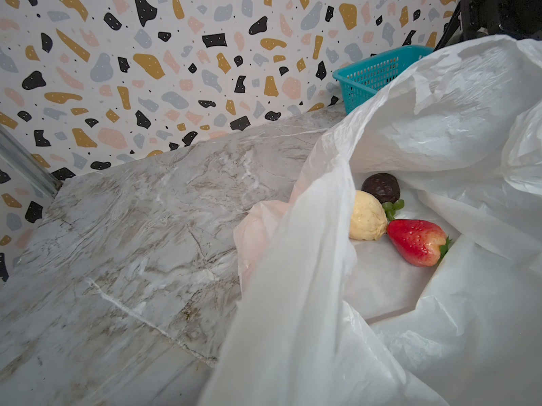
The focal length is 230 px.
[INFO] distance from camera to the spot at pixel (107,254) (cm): 43
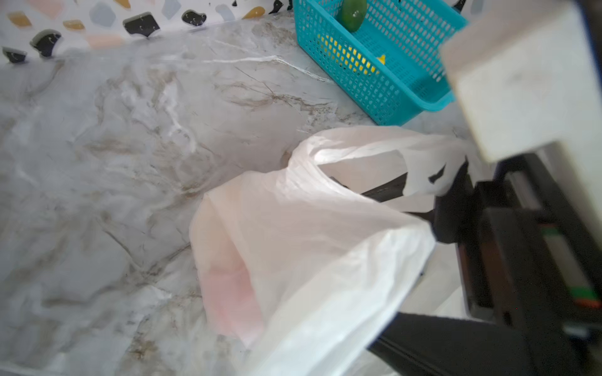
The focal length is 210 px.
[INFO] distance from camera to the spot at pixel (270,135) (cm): 37
